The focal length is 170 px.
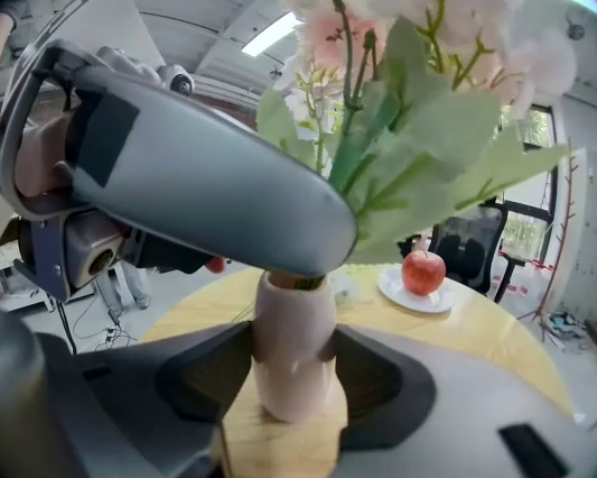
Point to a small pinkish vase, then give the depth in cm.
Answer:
(292,349), 7.3 cm

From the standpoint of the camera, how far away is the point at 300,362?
0.074 metres

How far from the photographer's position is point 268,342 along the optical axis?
3.05 inches

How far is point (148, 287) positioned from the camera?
4.871ft

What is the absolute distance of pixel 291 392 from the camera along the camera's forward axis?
7.6 cm

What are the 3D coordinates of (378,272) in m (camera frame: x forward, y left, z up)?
(0.381, -0.192, -0.079)

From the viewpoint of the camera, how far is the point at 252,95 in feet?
7.111

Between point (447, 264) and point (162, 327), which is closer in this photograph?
point (162, 327)

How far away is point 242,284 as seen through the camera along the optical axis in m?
0.326

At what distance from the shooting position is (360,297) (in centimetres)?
28.6

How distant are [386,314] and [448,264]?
1082mm

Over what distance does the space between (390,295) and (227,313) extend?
10.96 inches

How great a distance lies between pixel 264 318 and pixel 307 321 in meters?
0.021

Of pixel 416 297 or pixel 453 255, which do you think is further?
pixel 453 255

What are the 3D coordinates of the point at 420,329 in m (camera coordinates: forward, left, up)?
(0.197, -0.178, -0.130)

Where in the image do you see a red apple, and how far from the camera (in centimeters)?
(422, 273), 24.1 centimeters

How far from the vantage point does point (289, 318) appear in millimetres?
74

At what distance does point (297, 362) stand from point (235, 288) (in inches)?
10.51

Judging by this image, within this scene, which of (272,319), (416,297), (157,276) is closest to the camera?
(272,319)
